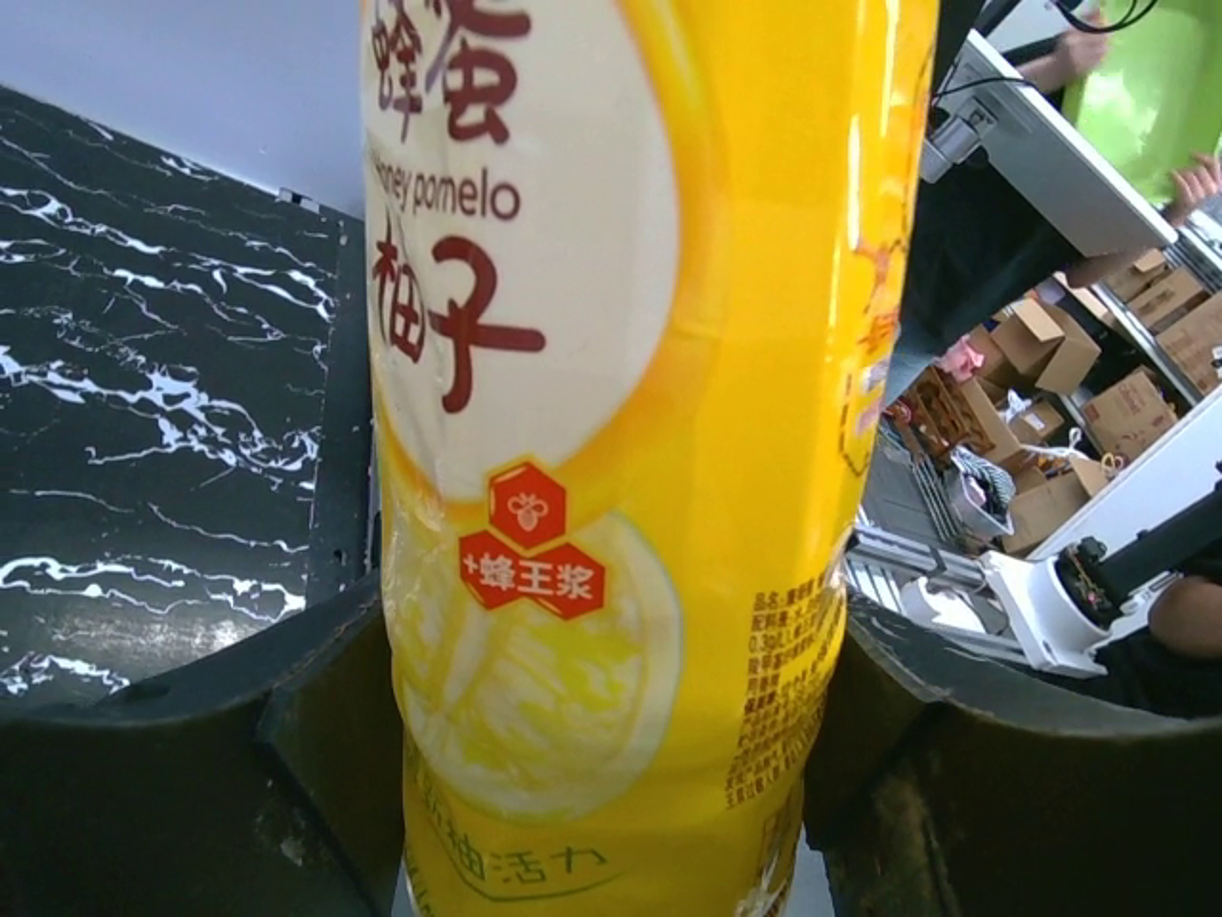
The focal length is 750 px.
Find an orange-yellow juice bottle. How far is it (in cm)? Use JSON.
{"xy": [642, 201], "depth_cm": 6.0}
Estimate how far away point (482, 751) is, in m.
0.080
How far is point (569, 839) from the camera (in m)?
0.081
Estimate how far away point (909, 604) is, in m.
0.823
